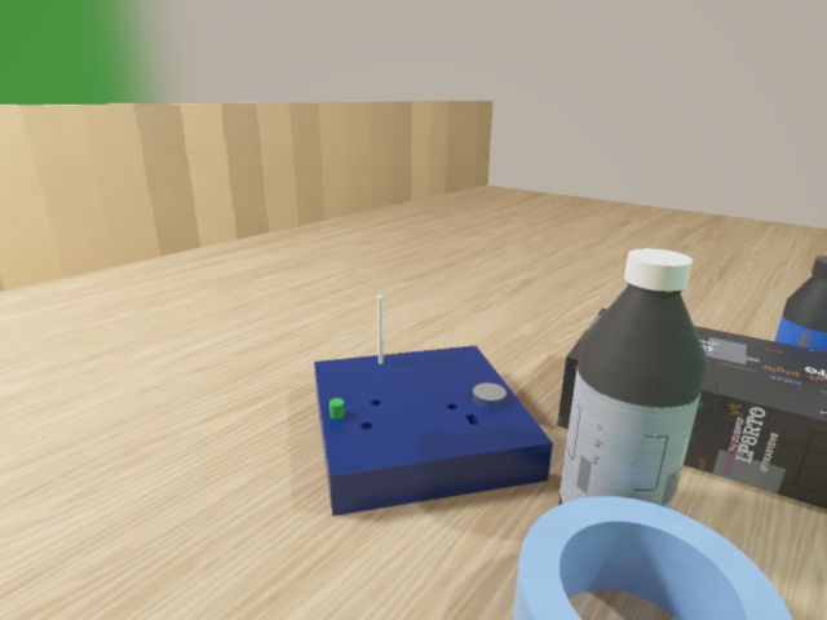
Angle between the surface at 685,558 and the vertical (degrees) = 0
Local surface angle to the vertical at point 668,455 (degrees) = 0
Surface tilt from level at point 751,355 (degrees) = 0
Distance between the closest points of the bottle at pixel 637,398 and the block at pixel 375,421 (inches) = 0.6
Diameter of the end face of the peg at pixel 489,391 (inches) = 1.0
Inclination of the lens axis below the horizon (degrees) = 22
